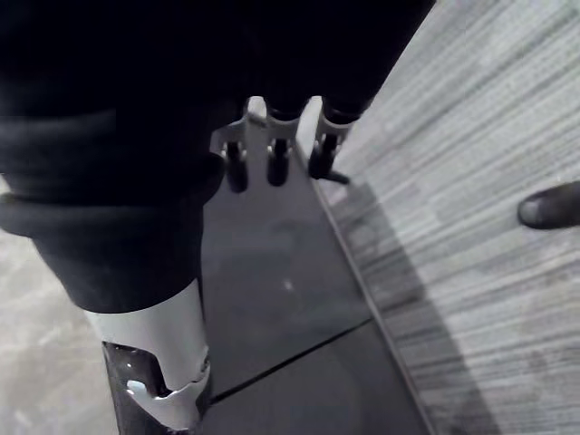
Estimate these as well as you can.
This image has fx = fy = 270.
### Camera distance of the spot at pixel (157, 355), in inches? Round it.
The depth is 3 in.

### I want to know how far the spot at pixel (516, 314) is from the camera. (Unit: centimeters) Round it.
It's 47 cm away.

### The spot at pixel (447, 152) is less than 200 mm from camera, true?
No.

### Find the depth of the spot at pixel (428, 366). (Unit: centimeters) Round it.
That's 58 cm.

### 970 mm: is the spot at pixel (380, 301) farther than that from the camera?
No.

